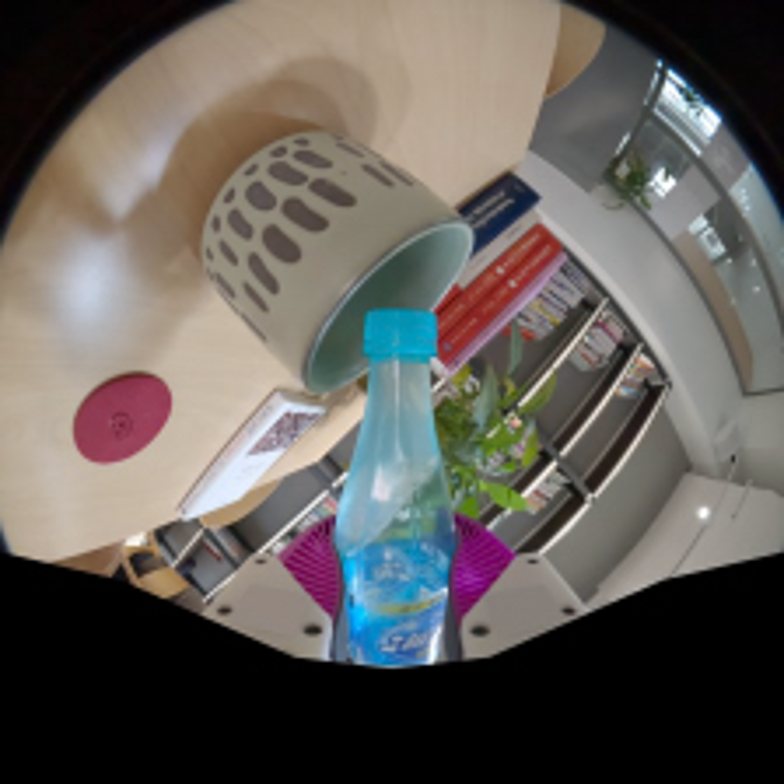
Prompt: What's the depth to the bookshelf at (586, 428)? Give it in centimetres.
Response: 160.4 centimeters

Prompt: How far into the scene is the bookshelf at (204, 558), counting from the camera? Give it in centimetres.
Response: 212.7 centimeters

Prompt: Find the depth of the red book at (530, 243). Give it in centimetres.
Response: 28.8 centimeters

